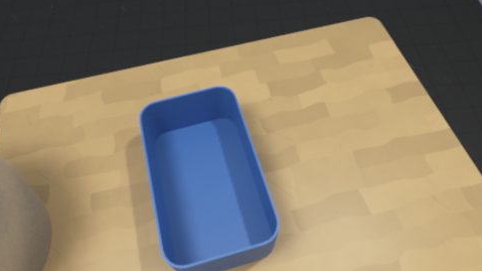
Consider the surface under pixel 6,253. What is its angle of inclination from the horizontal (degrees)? 87 degrees.
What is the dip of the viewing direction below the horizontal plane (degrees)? 61 degrees.
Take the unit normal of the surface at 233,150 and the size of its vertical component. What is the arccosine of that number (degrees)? 0 degrees.
